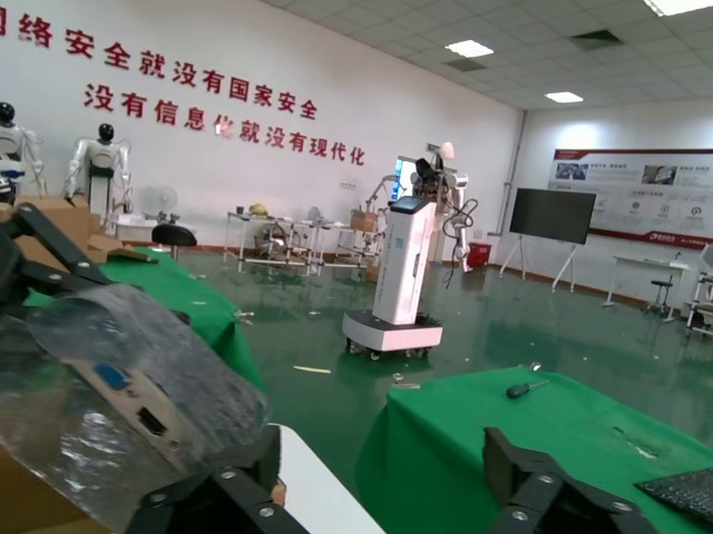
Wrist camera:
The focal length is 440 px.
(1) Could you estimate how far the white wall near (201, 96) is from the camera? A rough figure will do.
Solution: 17 ft
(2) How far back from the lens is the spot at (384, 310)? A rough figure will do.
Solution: 10 ft
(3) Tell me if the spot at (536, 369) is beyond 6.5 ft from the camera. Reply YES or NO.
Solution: NO
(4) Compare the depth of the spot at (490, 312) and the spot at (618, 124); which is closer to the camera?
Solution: the spot at (490, 312)
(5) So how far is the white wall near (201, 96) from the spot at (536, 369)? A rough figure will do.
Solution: 17 ft
